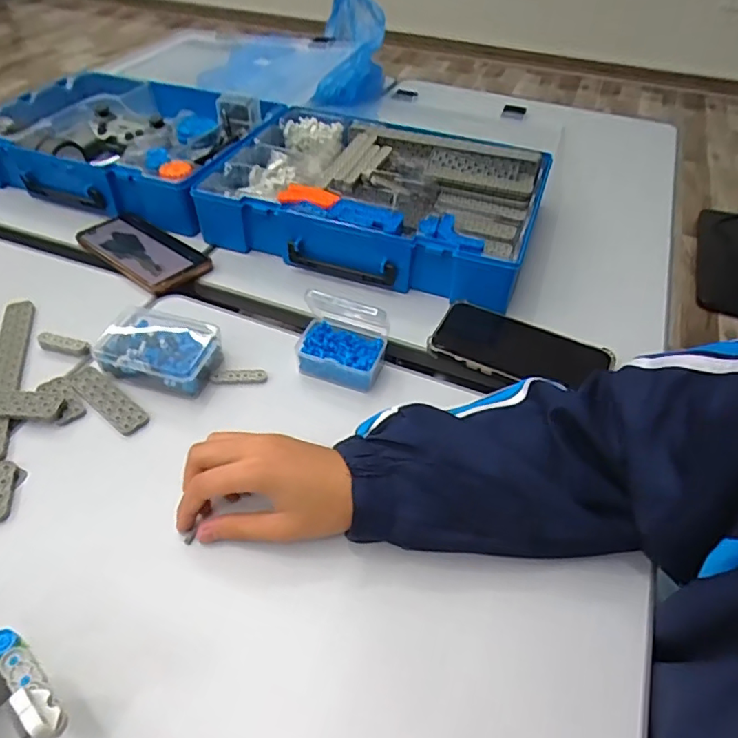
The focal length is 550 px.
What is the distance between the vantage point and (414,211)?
0.638 m

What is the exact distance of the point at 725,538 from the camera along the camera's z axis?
30.0cm

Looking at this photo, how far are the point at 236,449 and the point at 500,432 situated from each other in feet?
0.615

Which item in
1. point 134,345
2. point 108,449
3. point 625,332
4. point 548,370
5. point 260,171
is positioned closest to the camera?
point 108,449

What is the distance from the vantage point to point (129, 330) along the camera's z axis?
19.80 inches

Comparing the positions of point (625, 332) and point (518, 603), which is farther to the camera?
point (625, 332)

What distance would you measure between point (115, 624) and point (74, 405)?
0.192 meters

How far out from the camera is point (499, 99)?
94.6cm

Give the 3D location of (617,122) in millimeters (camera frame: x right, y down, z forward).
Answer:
(432, -427, 954)

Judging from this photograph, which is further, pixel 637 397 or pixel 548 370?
pixel 548 370

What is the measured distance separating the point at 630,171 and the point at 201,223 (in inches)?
34.90

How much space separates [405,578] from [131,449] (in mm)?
237

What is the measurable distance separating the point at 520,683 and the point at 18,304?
552 millimetres

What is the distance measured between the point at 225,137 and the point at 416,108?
0.376 meters

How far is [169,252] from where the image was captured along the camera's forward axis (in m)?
0.604

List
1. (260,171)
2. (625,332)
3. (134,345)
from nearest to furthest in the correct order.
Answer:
1. (134,345)
2. (260,171)
3. (625,332)

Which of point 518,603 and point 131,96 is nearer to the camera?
point 518,603

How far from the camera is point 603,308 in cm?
150.0

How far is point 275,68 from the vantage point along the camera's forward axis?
2.907 ft

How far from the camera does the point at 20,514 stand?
15.62 inches

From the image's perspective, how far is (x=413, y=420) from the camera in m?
0.407

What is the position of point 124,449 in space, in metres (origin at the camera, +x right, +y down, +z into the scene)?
(-0.195, 0.064, 0.438)

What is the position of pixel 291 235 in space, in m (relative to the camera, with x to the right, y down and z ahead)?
(-0.083, -0.144, 0.591)
